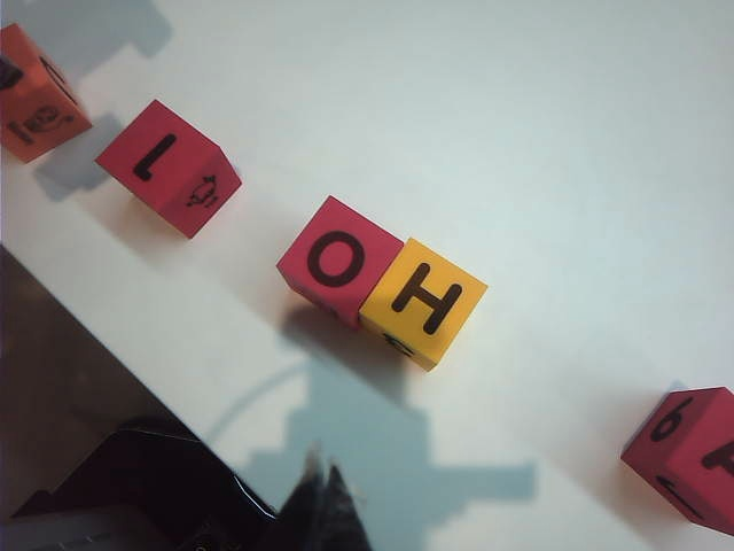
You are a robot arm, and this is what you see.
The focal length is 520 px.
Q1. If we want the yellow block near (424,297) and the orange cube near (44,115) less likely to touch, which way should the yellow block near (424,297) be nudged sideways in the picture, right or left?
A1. Right

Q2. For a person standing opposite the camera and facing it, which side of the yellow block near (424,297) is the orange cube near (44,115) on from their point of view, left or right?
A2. Right

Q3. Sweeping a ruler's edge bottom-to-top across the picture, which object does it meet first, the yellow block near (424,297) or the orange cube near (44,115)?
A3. The yellow block

